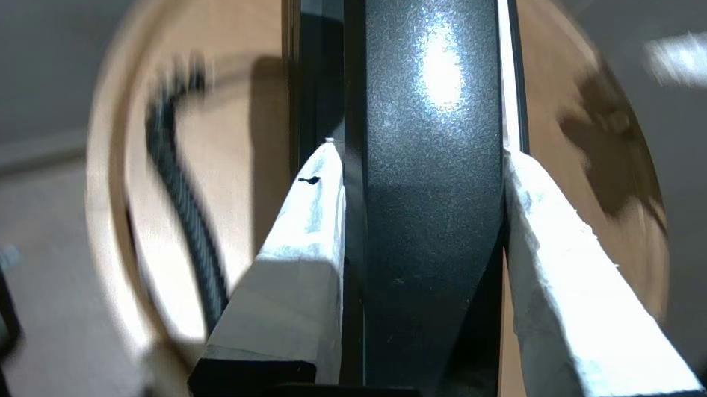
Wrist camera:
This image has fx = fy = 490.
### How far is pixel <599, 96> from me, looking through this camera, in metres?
0.418 metres

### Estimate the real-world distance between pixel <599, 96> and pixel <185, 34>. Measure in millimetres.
345 millimetres

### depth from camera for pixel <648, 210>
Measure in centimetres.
39.1 centimetres

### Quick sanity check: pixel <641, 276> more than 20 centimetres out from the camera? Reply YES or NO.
YES

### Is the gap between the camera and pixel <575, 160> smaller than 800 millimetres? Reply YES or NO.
YES

